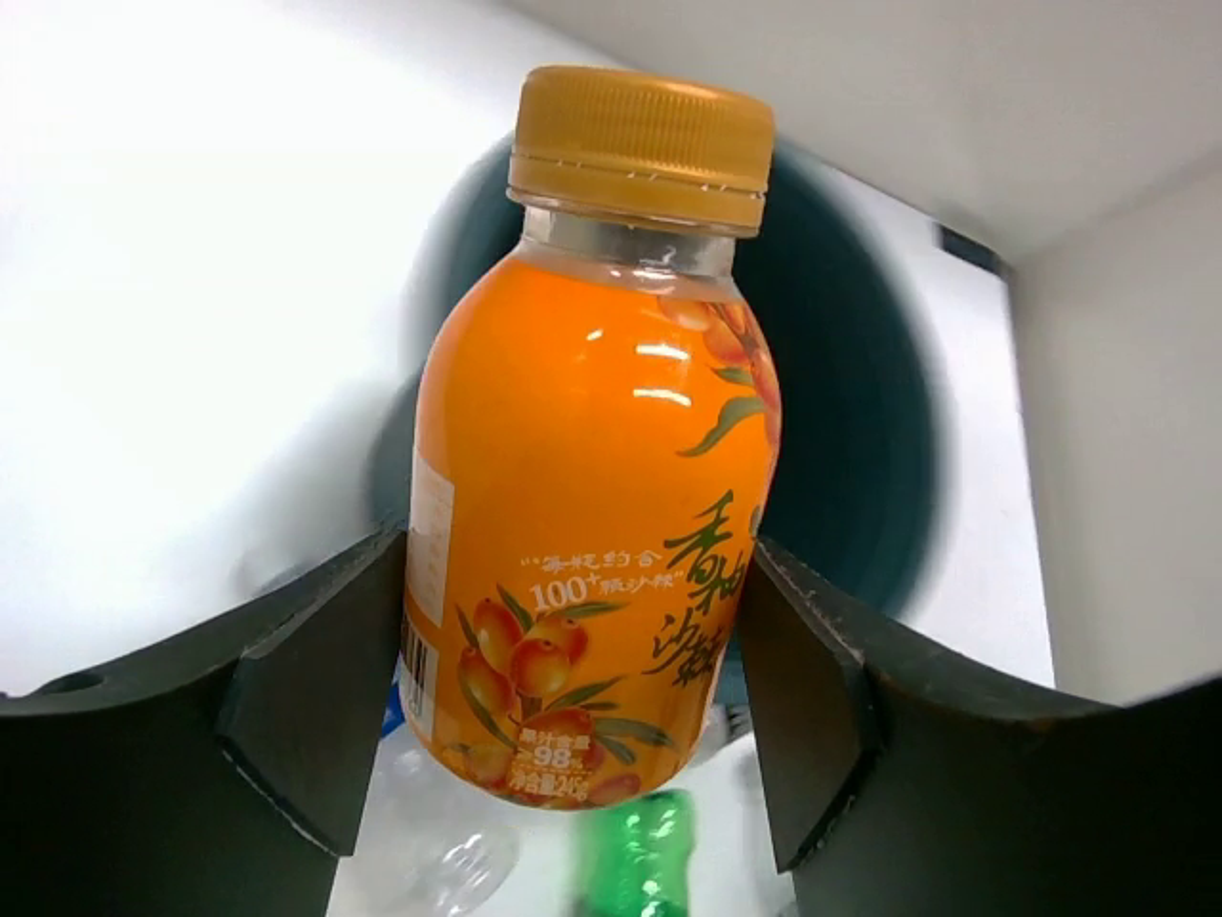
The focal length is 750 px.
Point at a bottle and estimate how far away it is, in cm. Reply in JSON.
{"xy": [600, 405], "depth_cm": 10.0}
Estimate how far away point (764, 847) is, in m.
0.521
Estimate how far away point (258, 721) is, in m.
0.086
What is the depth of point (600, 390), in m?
0.100
